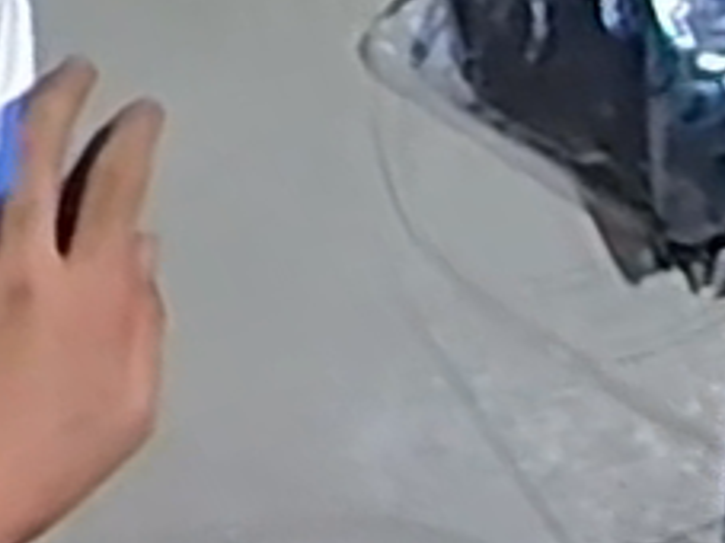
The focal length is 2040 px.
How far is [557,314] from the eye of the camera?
73.1cm

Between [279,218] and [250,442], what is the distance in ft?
0.266

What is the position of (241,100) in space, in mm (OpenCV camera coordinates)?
(-44, -62, 737)

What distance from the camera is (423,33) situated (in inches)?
29.54

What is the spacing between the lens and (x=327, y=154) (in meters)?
0.739

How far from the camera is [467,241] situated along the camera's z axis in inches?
28.95

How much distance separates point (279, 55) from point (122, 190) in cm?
8.7

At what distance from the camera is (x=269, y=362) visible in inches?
28.08

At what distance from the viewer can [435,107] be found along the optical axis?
0.750 metres

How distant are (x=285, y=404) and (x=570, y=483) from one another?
10.3cm

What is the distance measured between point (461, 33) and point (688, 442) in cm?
16.6

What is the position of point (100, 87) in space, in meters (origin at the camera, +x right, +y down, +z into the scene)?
(-0.094, -0.066, 0.725)

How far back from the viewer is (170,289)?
27.91 inches

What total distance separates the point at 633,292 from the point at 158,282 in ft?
0.559

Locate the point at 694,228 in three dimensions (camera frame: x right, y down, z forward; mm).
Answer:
(113, -15, 715)

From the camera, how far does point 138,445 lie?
0.684 metres

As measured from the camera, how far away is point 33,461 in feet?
2.134

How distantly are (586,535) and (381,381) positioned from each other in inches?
3.46
